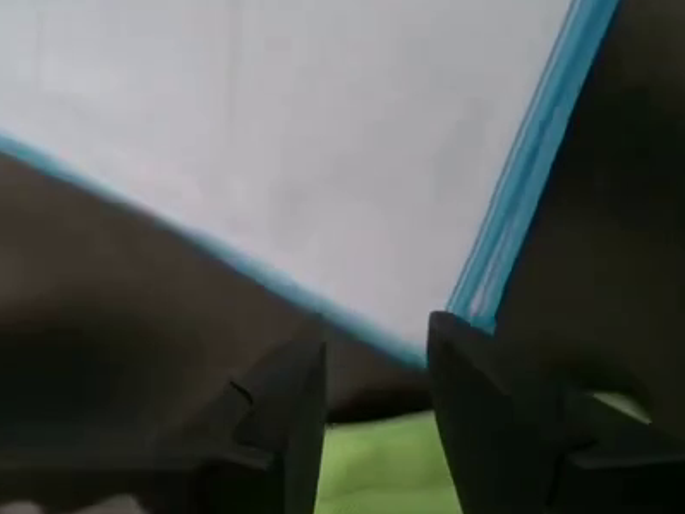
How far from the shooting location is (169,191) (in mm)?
225

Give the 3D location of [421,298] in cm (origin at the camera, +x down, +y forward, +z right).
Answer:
(1.4, 19.8, 2.7)

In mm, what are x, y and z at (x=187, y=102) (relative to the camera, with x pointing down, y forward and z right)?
(-58, 206, -58)

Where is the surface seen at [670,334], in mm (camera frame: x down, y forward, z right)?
(23, 170, 98)

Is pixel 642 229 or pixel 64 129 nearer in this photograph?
pixel 642 229

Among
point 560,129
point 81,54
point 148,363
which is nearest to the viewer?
point 560,129

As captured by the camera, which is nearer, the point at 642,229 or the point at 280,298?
the point at 642,229

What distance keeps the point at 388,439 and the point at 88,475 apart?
18.7cm

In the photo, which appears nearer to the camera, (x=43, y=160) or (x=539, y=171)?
(x=539, y=171)

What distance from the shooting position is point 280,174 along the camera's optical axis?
202mm

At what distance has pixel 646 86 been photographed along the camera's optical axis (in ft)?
0.492

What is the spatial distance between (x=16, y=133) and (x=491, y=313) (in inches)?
8.74

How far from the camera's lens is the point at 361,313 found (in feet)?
0.690

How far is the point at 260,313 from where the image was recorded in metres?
0.229

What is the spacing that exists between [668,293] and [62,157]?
0.239 meters

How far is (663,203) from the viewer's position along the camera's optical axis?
0.158m

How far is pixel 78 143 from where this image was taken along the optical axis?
0.772 ft

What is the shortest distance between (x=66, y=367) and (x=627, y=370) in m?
0.265

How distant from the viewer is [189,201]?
22.3cm

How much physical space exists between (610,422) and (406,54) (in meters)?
0.133

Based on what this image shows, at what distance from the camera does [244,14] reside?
0.186 m

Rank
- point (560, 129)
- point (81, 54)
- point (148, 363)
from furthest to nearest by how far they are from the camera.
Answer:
point (148, 363) > point (81, 54) > point (560, 129)

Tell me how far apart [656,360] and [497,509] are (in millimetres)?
124
